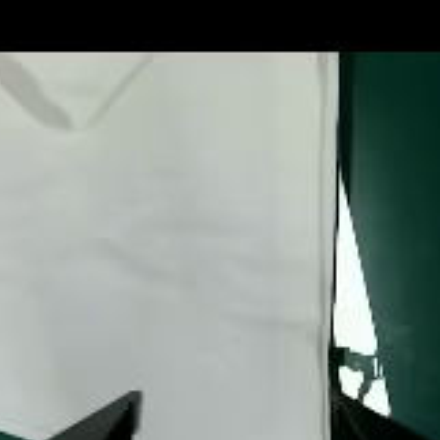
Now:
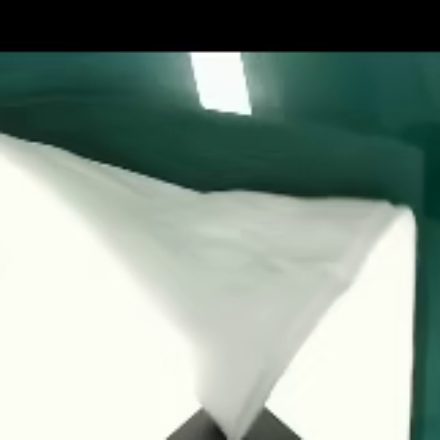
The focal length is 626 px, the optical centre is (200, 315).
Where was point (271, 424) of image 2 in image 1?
on the gripper
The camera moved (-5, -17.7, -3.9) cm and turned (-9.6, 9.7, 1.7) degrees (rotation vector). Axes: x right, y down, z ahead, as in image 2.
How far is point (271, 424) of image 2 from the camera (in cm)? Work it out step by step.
Match in image 1: it moves with the camera, so can't triangulate
Estimated depth: about 14.1 cm
